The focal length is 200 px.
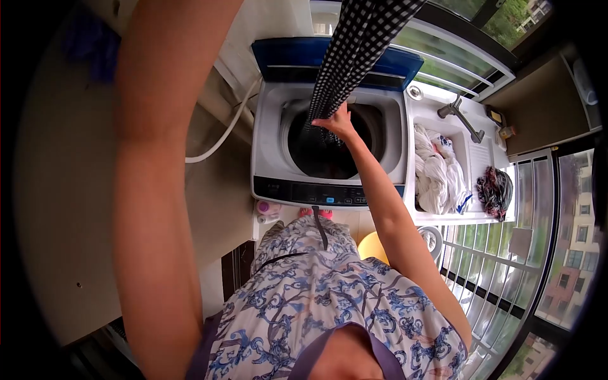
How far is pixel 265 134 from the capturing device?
2.059 ft

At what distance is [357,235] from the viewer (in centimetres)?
146.2

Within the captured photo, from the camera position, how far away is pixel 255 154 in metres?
0.624

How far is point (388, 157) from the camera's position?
2.089ft

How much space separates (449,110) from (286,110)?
707 mm

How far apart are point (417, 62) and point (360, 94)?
0.250 metres

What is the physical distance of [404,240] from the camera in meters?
0.303

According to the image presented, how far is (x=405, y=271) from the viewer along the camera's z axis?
0.867ft

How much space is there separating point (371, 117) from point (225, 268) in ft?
5.144

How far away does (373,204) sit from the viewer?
16.26 inches

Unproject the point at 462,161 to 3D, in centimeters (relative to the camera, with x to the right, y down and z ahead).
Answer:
(75.9, -10.7, 74.6)

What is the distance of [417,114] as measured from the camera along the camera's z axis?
0.739m

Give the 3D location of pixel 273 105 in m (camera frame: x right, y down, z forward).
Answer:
(-0.128, -0.270, 0.637)

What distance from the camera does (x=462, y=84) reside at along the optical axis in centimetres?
74.1

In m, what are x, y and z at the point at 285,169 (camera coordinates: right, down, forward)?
(-0.083, -0.045, 0.648)
